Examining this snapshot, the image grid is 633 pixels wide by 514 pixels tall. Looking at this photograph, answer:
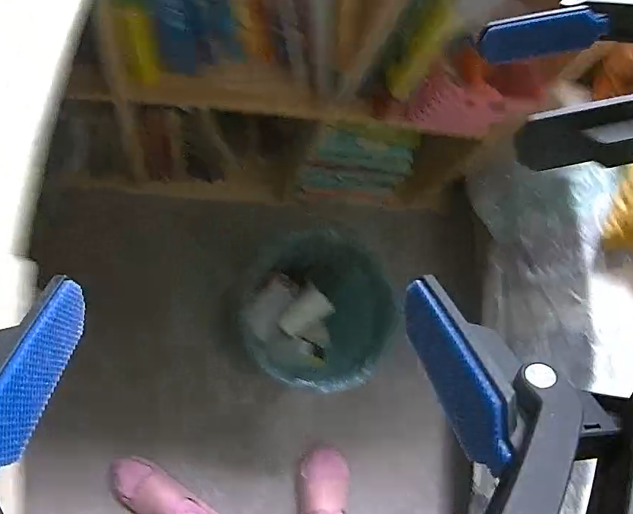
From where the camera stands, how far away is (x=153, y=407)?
784mm

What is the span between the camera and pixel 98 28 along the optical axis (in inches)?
15.44

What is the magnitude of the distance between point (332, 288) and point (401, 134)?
281mm

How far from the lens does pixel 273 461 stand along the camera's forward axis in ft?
2.703

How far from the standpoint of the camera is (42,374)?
0.088 metres

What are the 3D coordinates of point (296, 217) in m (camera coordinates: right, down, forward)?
(-0.043, -0.083, 0.962)

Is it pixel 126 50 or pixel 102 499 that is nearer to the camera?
pixel 126 50

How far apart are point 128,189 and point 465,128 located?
2.158 feet

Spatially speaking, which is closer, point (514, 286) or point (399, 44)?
point (399, 44)

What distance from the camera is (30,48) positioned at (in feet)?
0.432

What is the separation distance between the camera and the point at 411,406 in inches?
36.68

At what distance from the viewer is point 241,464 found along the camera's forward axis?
0.805 meters

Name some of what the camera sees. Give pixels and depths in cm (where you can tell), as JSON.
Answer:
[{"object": "wooden bookshelf", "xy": [264, 123]}, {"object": "teal round trash bin", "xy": [319, 313], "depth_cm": 77.7}]

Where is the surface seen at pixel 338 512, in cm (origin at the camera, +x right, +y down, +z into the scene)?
(5.9, 47.7, 74.3)

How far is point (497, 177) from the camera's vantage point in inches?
31.29

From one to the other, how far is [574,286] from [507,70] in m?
0.341

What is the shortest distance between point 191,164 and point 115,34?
0.401 metres

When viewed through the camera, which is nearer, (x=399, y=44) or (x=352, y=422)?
(x=399, y=44)
